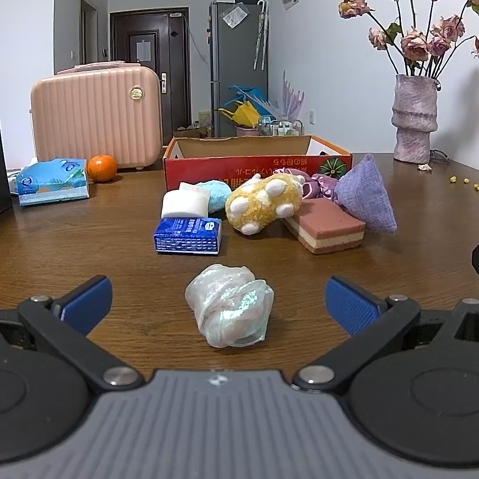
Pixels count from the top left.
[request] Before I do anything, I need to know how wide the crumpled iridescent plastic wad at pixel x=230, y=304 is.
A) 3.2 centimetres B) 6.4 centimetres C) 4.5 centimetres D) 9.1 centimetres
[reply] B) 6.4 centimetres
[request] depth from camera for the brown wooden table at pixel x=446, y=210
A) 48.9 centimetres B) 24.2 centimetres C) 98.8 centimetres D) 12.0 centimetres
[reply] A) 48.9 centimetres
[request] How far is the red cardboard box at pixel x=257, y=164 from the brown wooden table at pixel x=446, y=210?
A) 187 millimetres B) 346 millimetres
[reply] B) 346 millimetres
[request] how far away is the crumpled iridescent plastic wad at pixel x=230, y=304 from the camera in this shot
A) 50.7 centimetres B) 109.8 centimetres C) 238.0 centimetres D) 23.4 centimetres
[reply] D) 23.4 centimetres
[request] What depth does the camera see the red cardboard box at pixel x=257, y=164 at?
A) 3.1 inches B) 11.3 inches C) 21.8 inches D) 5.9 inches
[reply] C) 21.8 inches
